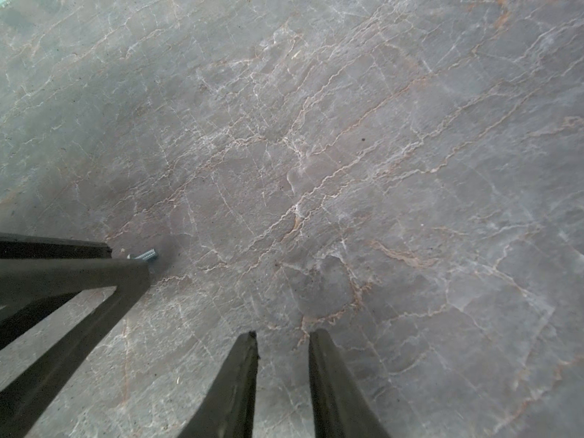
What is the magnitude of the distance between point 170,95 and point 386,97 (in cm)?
16.2

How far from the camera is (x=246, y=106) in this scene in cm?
17.1

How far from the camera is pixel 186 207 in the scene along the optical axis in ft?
0.53

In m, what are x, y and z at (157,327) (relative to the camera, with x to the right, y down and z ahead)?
(-0.080, 0.060, 0.143)

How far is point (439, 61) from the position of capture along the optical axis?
150 mm

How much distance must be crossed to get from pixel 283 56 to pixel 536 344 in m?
0.20

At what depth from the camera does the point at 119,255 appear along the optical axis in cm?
16.2

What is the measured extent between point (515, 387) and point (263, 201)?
0.14 metres

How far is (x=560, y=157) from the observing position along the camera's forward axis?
0.12 meters

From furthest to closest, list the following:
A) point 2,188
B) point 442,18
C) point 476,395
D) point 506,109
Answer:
point 2,188
point 442,18
point 506,109
point 476,395

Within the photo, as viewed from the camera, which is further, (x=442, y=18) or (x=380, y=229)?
(x=442, y=18)

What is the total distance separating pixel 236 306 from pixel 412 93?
15.5cm

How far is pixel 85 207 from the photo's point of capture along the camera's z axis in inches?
7.06

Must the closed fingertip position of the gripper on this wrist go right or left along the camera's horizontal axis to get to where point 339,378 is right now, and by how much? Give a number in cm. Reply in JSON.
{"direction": "right", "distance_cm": 1.7}

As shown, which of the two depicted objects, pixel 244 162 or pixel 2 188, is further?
pixel 2 188

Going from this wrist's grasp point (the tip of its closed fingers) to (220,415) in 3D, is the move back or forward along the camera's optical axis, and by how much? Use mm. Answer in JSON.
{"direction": "back", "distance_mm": 34}

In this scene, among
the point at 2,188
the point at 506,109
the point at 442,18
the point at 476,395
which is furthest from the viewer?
the point at 2,188

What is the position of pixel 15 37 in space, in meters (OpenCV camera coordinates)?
(-0.330, -0.202, 0.272)

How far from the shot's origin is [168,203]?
16.4 centimetres

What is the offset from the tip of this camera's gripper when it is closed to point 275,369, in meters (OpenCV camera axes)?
(-0.005, 0.023, 0.029)

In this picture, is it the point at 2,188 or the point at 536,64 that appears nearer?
the point at 536,64

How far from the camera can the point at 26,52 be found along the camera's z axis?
10.14 inches

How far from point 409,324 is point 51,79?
14.35 inches

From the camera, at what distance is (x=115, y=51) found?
22.1 cm

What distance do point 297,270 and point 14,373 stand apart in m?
0.20

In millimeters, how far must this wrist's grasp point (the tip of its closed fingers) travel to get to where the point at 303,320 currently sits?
33

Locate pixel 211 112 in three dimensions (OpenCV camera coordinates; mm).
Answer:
(-60, -74, 177)
